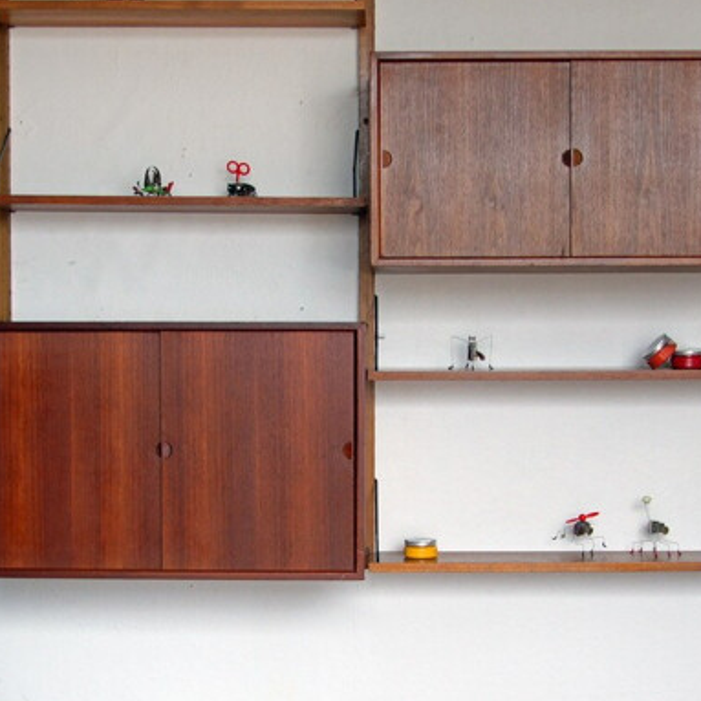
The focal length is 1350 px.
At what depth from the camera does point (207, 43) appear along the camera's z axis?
11.2 ft

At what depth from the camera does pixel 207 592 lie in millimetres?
3344

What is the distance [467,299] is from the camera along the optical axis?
3397 millimetres

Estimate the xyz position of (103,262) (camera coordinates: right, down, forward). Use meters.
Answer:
(-0.62, -0.22, 3.37)

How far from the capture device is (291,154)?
3403 millimetres

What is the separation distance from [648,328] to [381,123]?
0.86 meters

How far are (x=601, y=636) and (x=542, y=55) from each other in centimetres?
141

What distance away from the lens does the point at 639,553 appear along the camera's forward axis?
11.0ft

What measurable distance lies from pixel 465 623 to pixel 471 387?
59 cm

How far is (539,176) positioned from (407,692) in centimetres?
130

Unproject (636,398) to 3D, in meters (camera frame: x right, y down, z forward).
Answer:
(0.70, 0.12, 3.41)

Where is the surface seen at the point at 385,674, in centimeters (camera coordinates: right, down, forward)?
(9, 81, 335)

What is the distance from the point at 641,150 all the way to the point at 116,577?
154cm

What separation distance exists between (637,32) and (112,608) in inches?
76.0

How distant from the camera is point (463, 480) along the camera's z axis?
3377mm

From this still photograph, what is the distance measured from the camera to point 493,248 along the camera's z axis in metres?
3.12

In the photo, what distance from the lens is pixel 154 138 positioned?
339 cm

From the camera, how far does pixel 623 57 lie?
3144 millimetres
